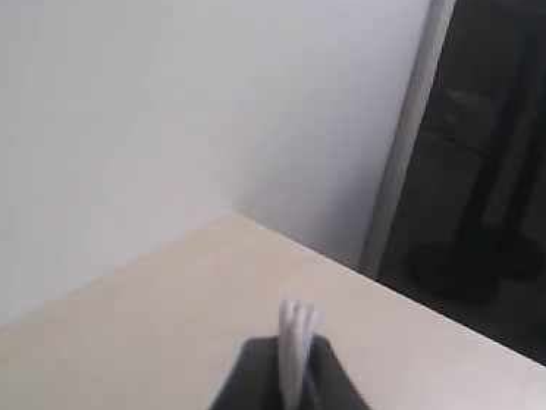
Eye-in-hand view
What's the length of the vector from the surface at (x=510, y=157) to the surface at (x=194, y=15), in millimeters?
roughly 2063 millimeters
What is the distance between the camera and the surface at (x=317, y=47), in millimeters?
roughly 1041 millimeters
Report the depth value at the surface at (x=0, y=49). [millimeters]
roughly 594 millimeters
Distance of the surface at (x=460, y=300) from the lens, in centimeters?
roughly 235.0 centimeters
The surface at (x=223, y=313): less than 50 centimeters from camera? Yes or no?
no
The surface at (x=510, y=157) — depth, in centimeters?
roughly 261.9 centimeters
